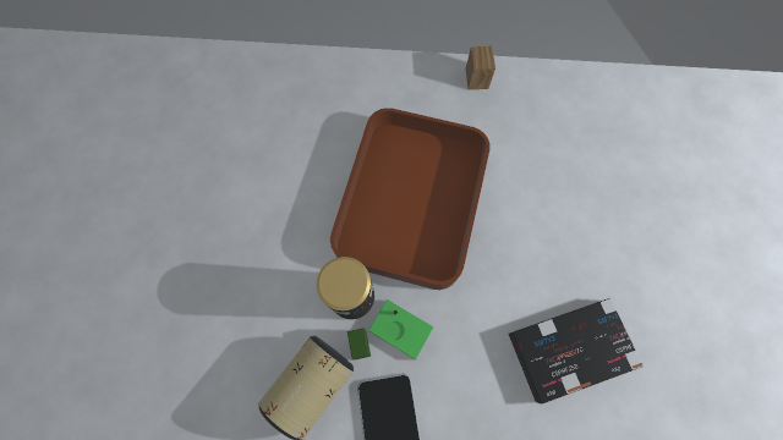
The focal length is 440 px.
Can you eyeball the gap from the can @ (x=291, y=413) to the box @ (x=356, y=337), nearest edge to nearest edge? Around 0.6 centimetres
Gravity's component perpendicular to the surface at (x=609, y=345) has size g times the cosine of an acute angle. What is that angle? Around 0°
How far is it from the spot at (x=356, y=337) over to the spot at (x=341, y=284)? Around 9.3 centimetres
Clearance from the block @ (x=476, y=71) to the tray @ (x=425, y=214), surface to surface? Around 9.4 centimetres
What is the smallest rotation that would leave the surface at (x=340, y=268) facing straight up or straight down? Around 0°
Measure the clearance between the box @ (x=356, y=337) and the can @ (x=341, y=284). Around 1.8 centimetres
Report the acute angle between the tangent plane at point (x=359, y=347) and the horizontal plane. Around 1°
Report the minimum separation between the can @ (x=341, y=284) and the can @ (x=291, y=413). Around 4.0 centimetres
